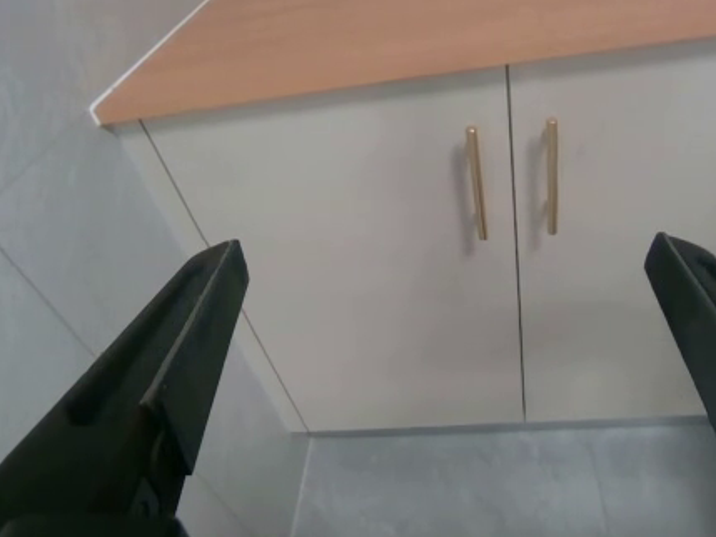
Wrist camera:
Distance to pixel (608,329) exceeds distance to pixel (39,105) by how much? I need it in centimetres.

21.6 cm

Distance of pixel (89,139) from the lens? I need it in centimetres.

59.1 cm

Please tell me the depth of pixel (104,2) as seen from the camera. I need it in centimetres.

63.0 cm

